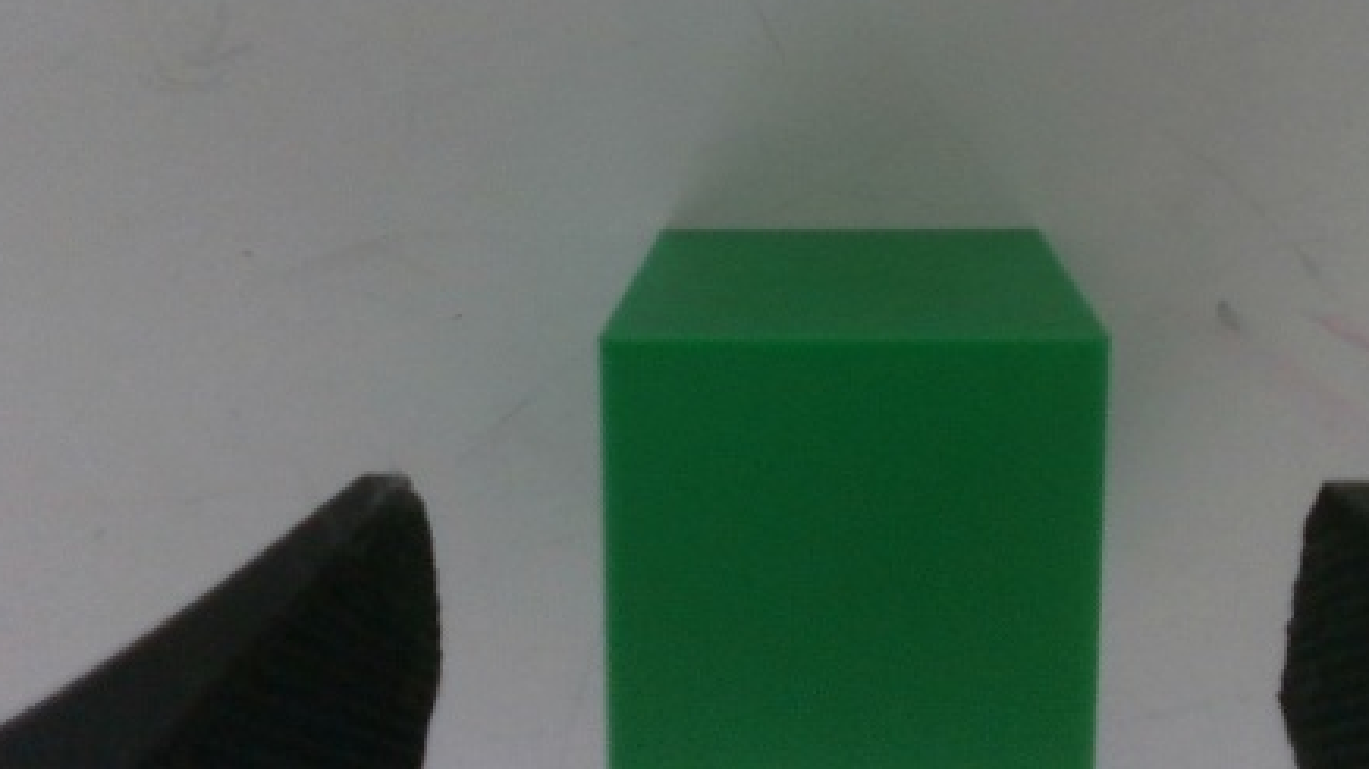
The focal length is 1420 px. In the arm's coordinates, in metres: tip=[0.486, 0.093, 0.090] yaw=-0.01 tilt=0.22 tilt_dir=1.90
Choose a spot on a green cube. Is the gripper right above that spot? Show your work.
Green cube: at (852, 488)
Going straight down, the gripper lands at: (873, 483)
Offset right in the picture ≈ -0.002 m
Offset up in the picture ≈ 0.000 m
Picture right, in the arm's axes = (cos(yaw), sin(yaw)) = (cos(-0.01), sin(-0.01)) = (1.000, -0.010)
Picture up, in the arm's axes = (-sin(yaw), cos(yaw)) = (0.010, 1.000)
Move = offset right × picture right + offset up × picture up = -0.002 × (1.000, -0.010) + 0.000 × (0.010, 1.000) = (-0.002, 0.000) m
Goal = tip + move = (0.486, 0.093) + (-0.002, 0.000) = (0.484, 0.093) m
Distance to move = √((-0.002)² + 0.000²) = 0.002 m
Lined up (within 0.02 m)? 0.002 < 0.02, so yes
